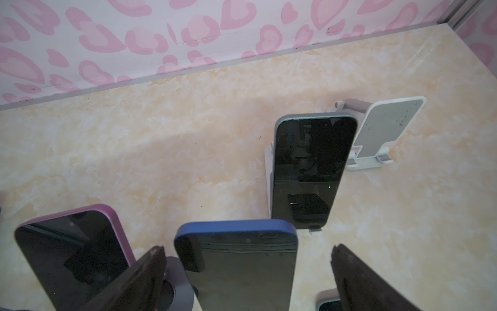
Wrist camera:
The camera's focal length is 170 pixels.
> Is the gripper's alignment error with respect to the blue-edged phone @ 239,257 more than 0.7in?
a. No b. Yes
a.
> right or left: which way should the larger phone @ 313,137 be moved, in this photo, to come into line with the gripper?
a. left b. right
a.
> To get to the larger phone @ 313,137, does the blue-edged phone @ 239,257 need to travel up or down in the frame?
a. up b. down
a.
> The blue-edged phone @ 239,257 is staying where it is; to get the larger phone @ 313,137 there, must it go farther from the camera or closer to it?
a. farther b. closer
b.
